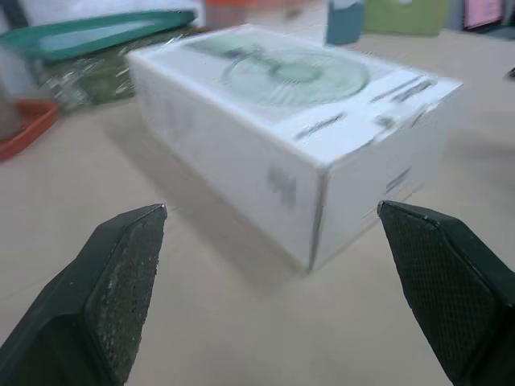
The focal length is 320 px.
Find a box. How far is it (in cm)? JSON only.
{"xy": [306, 133], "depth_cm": 17.3}
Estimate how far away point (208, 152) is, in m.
0.24
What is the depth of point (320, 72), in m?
0.24
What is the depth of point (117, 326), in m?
0.07
